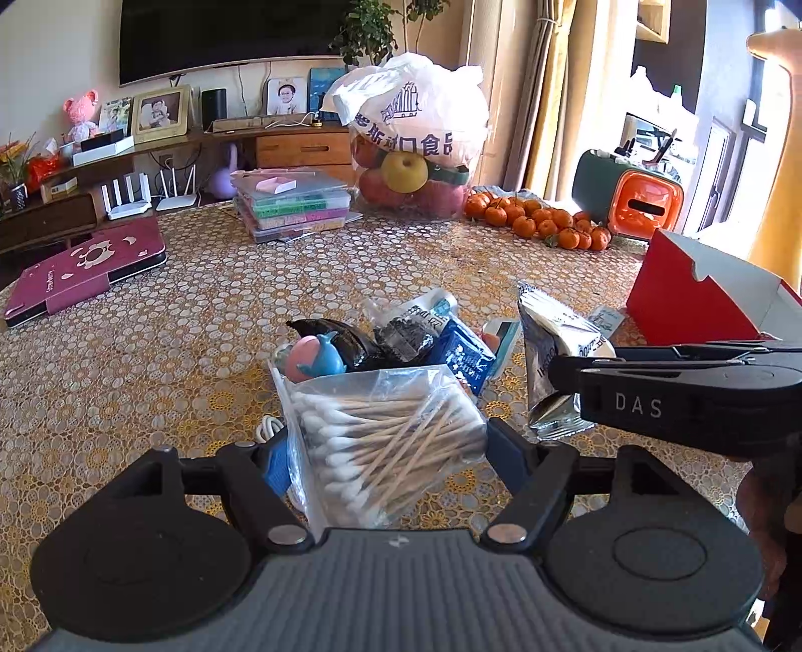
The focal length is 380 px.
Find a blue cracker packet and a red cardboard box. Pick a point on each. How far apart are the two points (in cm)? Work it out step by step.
Blue cracker packet: at (457, 349), depth ≈ 25.2 cm
Red cardboard box: at (694, 293), depth ≈ 26.7 cm
Offset in the image plane ≈ 24.1 cm
Depth offset = 26.7 − 25.2 = 1.5 cm
Distance = √(offset in the image plane² + depth offset²) = √(24.1² + 1.5²) = 24.1 cm
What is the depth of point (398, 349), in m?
0.255
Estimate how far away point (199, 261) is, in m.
0.408
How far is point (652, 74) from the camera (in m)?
1.335
